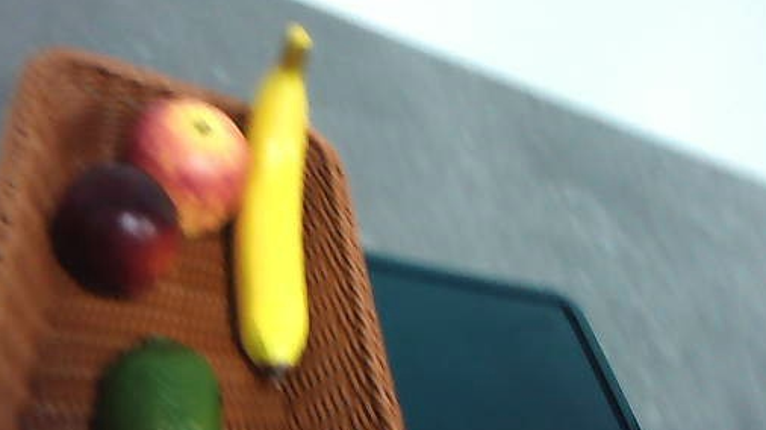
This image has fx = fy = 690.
To tow the avocado farther from the banana, which way should the robot drag it, left or right? left
Which half of the picture would contain the avocado, right or left, after a flip that keeps the top and bottom edges where they are? right
Name the side of the banana where the dark red-purple fruit @ x=117, y=227 is, left or right. left
Which of the banana or the red apple has the larger y coordinate if y increases downward in the image? the banana
Compared with the avocado, does the dark red-purple fruit @ x=117, y=227 have more room between it and the photo's bottom edge? yes
Which vertical edge of the picture, left or right, is furthest from the red apple? right
